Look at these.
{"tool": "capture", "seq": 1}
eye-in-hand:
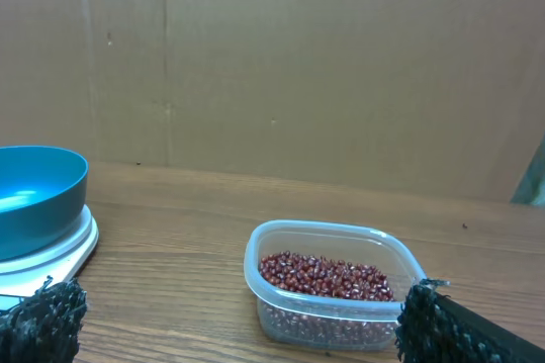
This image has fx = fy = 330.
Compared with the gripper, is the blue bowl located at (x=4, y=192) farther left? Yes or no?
Yes

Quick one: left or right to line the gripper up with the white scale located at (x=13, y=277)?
Left

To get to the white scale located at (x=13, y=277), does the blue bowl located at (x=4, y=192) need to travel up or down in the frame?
Down

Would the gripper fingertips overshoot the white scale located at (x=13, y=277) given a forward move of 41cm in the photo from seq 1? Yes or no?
Yes

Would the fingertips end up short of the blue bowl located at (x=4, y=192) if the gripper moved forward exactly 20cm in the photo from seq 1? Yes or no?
Yes

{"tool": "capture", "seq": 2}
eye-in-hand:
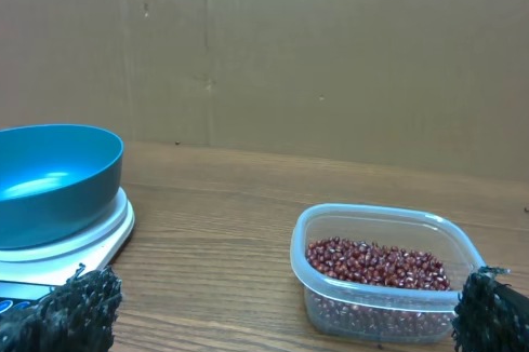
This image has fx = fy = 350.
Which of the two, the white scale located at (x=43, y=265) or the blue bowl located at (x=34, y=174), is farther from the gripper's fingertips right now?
The blue bowl

